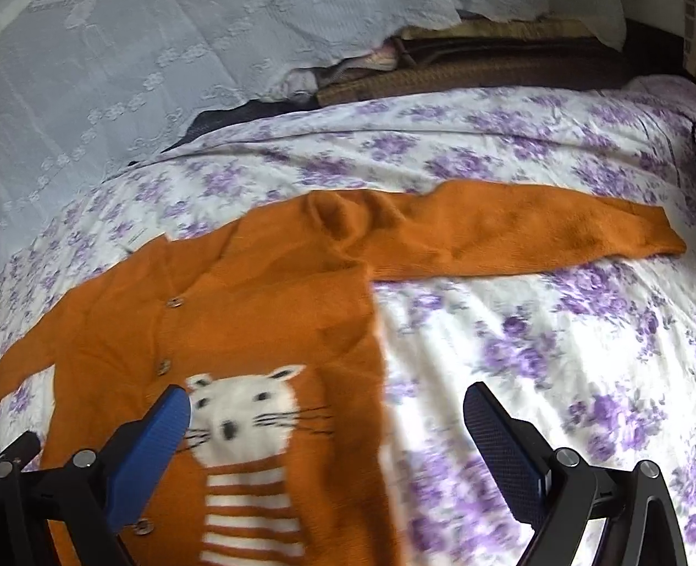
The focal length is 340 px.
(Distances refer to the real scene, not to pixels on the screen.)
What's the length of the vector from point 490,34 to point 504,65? That's roughly 6.7 centimetres.
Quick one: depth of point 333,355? Approximately 19.3 centimetres.
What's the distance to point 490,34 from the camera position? About 46.7 centimetres from the camera.
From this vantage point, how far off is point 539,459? 6.8 centimetres.
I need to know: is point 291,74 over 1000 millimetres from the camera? Nope.
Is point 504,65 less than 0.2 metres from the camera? Nope.
